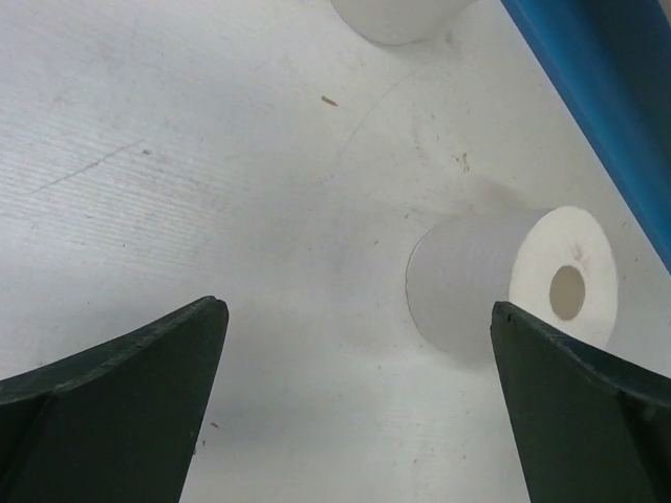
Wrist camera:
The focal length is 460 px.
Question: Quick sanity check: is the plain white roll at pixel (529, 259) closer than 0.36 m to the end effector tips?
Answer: Yep

